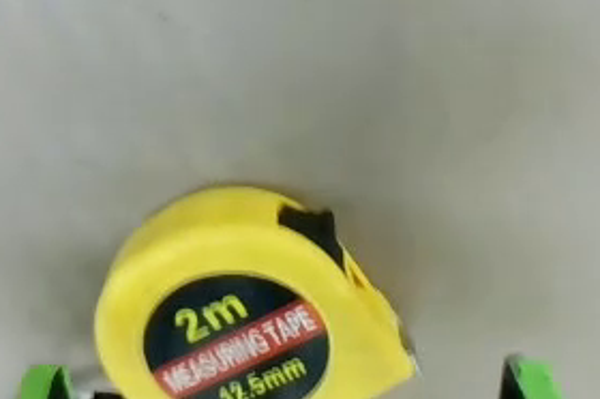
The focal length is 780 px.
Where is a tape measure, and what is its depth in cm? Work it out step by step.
Location: (243, 329)
Edges: (112, 380), (352, 260)
Size in the image = sqrt((352 - 112)**2 + (380 - 260)**2) = 268 px
Physical size ~ 5.8 cm
Distance = focal length * physical size / size in the image = 780 * 5.8 / 268 = 16.9 cm
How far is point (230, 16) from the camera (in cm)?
15.3
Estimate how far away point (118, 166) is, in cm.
16.6
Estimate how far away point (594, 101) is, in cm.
15.7
